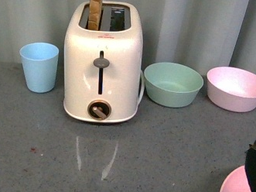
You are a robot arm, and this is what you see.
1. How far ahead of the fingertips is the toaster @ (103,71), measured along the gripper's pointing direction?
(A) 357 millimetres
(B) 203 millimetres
A
